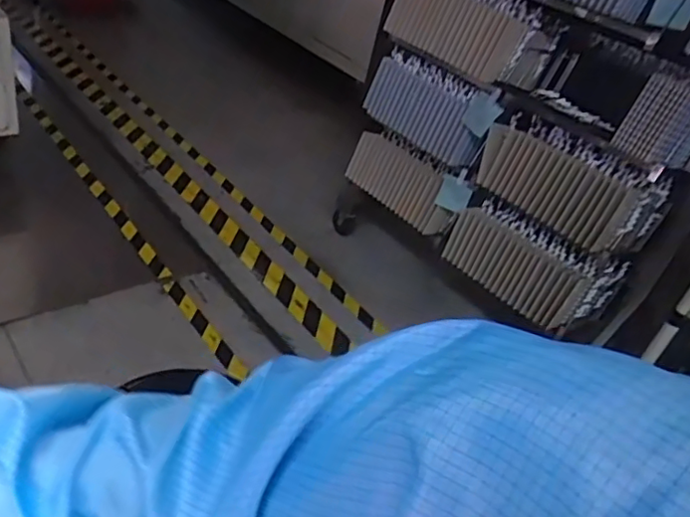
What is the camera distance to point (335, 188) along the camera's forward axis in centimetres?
206.1

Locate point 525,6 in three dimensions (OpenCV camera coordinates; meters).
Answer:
(0.374, -0.525, 1.264)

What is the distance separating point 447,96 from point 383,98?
6.98 inches

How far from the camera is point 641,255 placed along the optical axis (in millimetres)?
1474

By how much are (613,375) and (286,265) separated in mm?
1653

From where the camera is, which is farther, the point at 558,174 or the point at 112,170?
the point at 112,170

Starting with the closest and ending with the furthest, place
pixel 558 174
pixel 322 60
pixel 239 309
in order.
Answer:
pixel 558 174 → pixel 239 309 → pixel 322 60

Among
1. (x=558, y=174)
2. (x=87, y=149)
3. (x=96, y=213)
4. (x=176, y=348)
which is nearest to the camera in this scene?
(x=558, y=174)

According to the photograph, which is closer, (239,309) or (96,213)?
(239,309)

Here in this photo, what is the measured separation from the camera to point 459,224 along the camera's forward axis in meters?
1.53

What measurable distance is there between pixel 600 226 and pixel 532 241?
0.568 feet

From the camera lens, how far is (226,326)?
5.321ft

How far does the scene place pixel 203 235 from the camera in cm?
185.4

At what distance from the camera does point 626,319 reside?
161.9 centimetres

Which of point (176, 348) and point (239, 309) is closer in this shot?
point (176, 348)

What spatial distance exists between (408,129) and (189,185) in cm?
84.7

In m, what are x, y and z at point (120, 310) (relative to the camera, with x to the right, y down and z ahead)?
(-0.590, 0.138, 1.542)

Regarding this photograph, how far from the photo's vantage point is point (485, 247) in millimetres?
1501

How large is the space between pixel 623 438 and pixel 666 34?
3.965 feet

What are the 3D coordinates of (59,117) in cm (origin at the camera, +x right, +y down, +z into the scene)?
(-104.1, -51.3, 212.2)

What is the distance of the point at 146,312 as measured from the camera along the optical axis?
156.0cm

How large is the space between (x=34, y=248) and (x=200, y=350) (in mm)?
709

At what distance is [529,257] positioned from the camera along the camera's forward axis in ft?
4.71
